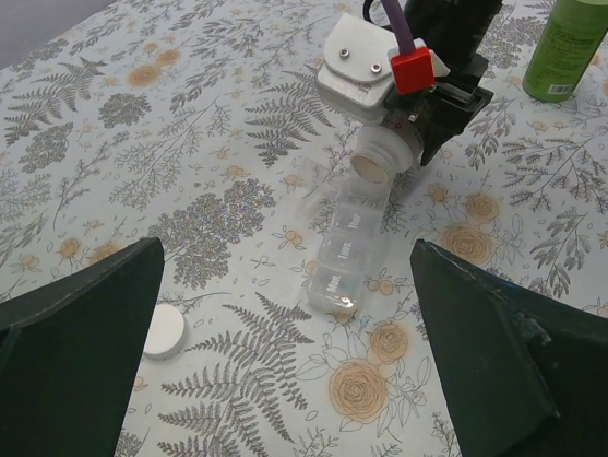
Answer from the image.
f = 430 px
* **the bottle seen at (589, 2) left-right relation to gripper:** Right
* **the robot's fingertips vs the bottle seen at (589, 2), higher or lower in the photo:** Lower
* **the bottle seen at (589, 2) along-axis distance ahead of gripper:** 27.0 centimeters
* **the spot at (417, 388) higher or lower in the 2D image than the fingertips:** Lower
